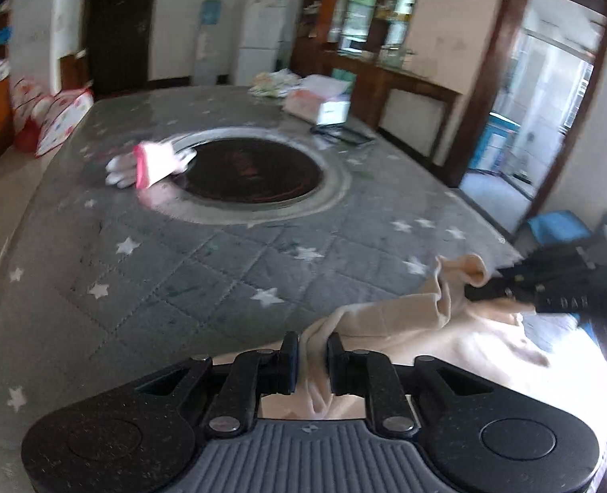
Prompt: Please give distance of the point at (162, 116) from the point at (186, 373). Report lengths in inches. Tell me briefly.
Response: Taking depth into account, the point at (162, 116) and the point at (186, 373) are 25.8in apart.

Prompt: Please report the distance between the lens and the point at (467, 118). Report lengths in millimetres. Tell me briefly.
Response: The camera sees the point at (467, 118) at a depth of 1821mm.

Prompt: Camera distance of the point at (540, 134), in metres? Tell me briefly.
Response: Relative to the camera, the point at (540, 134) sits at a depth of 2.801m.

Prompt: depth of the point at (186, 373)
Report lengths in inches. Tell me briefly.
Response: The distance between the lens and the point at (186, 373) is 3.2in.

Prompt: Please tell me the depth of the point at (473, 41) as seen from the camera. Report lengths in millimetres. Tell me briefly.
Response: The point at (473, 41) lies at roughly 1534mm from the camera.

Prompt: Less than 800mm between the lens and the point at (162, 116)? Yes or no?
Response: yes

